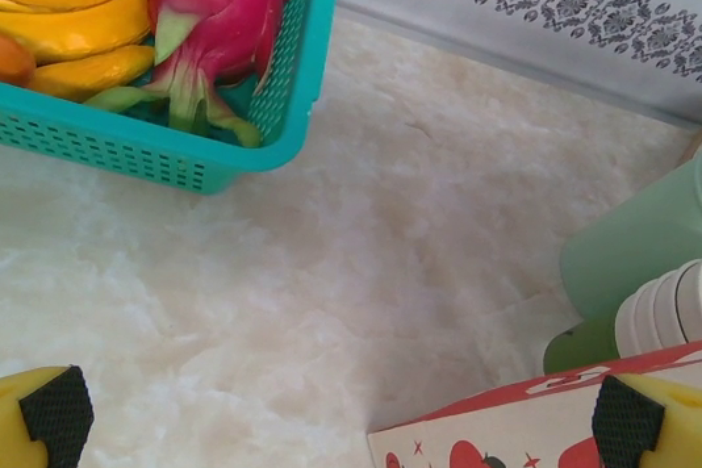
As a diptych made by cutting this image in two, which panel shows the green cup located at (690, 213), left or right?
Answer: right
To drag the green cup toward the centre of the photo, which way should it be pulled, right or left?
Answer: left
